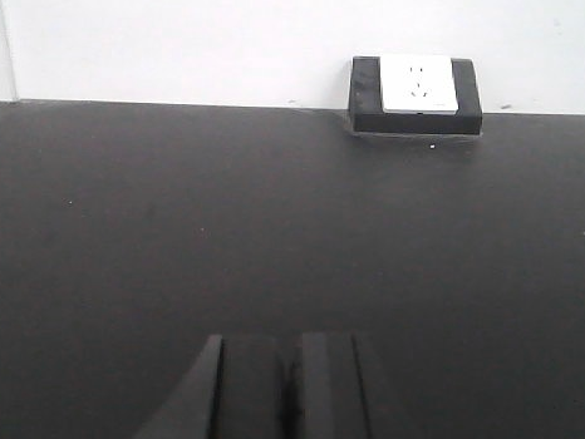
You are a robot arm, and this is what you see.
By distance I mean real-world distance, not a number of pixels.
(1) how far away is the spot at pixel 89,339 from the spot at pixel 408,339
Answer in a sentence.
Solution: I get 19.4 cm.
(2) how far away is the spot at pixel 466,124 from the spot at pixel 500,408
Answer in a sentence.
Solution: I get 44.8 cm.
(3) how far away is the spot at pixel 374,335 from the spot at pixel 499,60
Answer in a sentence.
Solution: I get 52.0 cm.
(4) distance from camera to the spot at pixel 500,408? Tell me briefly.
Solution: 33.4 cm or so.
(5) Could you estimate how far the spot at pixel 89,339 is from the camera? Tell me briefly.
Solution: Around 37.4 cm.
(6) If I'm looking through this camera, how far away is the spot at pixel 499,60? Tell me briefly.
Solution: Close to 77.9 cm.
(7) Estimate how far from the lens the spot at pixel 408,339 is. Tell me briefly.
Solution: Approximately 38.4 cm.
